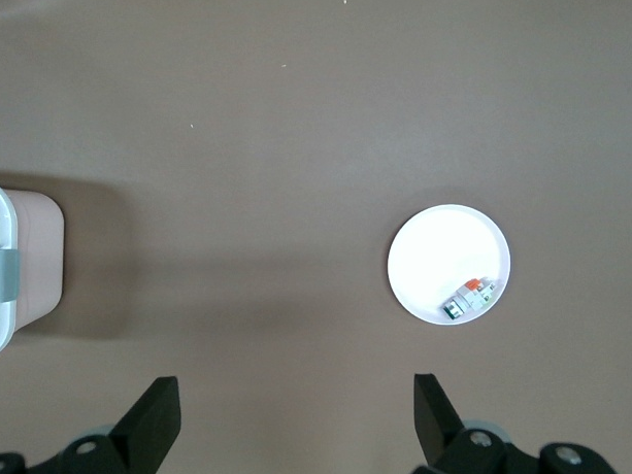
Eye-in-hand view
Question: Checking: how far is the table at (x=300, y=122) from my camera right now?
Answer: Looks like 604 mm.

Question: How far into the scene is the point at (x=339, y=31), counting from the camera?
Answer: Estimated at 588 mm.

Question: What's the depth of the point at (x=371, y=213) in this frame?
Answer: Close to 613 mm.

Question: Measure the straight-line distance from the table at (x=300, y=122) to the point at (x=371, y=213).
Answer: It's about 176 mm.

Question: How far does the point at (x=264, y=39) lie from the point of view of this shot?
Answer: Its depth is about 594 mm.

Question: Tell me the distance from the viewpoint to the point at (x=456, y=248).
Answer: Close to 609 mm.

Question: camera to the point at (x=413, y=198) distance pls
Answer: It's roughly 608 mm from the lens.

